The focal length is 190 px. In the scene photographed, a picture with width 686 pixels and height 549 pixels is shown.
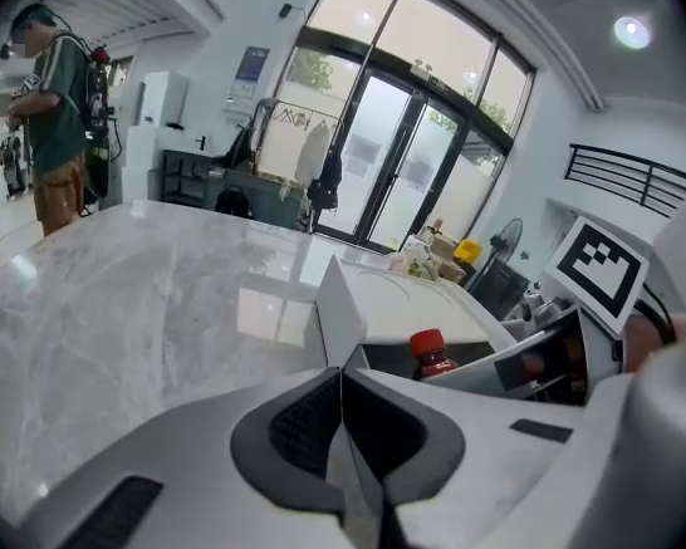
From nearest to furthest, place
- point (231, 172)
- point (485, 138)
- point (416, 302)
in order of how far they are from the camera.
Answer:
point (416, 302)
point (231, 172)
point (485, 138)

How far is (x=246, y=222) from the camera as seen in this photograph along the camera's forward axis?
444 millimetres

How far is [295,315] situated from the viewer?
250mm

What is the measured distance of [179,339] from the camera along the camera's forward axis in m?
0.149

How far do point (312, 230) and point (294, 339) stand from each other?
87.17 inches

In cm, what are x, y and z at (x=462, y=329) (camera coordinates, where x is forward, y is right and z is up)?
(23.5, 16.7, -7.7)

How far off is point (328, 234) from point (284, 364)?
2.718 metres

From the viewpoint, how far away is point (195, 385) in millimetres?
124

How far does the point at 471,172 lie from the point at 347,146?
1961mm

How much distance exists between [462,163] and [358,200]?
1722mm

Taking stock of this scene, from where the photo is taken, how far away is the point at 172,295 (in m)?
0.186

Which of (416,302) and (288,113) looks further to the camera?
(288,113)

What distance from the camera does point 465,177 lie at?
8.147ft

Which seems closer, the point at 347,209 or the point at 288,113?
the point at 288,113

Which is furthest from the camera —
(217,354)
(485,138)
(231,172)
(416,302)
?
(485,138)

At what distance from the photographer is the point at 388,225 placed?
9.266 feet

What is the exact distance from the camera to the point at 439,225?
253.1 centimetres

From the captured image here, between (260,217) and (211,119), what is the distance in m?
1.413

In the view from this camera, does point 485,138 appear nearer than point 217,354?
No

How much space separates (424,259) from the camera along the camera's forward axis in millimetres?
498

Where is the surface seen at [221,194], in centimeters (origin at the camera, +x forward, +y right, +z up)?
(152.1, -112.8, 75.5)

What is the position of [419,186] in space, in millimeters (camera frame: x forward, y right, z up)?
(2544, 1113, 1289)

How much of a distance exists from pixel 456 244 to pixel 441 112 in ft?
6.747
